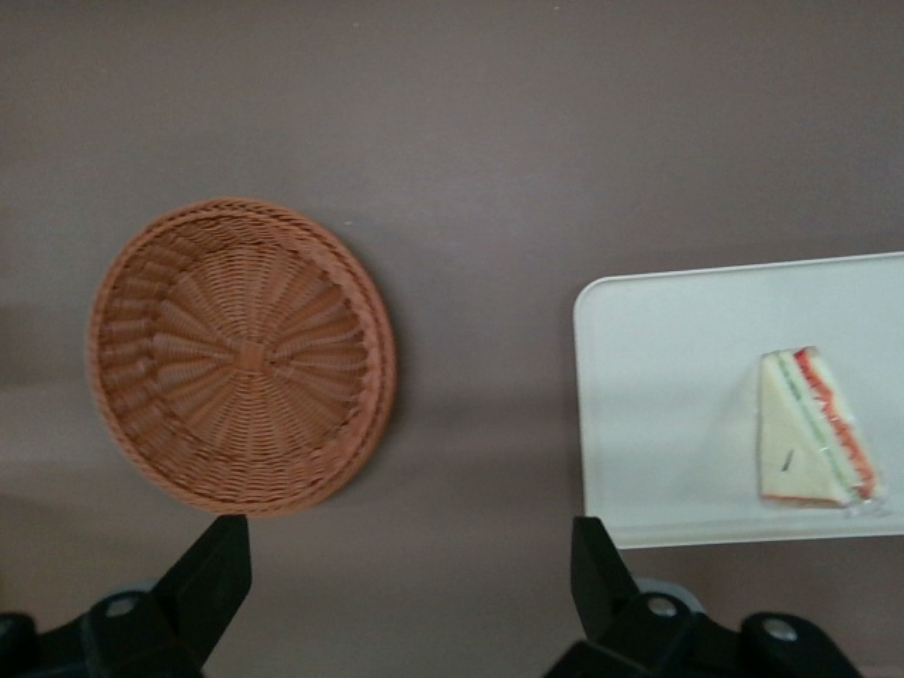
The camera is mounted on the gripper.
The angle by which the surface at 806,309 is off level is 0 degrees.
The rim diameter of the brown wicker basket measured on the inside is 27.3 centimetres.
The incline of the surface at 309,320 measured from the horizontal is 1 degree.
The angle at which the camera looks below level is 83 degrees.
